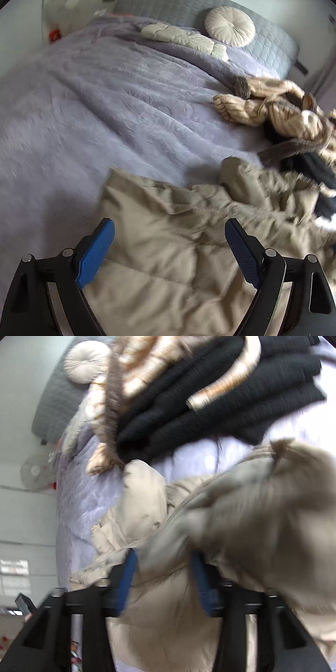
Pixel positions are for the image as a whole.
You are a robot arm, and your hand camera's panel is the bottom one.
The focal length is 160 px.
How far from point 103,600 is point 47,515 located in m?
1.607

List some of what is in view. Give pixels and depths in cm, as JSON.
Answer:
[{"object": "fan", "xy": [36, 473], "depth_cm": 112.7}]

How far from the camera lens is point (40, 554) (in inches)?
41.60

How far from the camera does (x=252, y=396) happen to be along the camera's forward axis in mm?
125

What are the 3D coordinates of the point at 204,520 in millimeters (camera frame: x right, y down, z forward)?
(27, 12, 117)

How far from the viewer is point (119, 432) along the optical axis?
24.2cm

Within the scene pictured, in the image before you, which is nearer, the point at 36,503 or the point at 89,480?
the point at 89,480

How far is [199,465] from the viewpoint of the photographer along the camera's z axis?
20.6 centimetres

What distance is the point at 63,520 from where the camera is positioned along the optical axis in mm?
718

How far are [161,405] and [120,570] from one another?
209 mm

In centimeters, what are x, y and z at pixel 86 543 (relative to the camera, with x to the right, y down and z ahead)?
(-23.0, 11.2, 39.6)

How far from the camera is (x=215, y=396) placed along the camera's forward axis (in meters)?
0.147

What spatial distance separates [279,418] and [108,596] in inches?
8.89

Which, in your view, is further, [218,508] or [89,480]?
[89,480]

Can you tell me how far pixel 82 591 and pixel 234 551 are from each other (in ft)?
0.341

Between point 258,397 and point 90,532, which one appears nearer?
point 258,397

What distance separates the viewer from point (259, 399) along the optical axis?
0.411 feet

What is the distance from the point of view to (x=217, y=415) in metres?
0.159
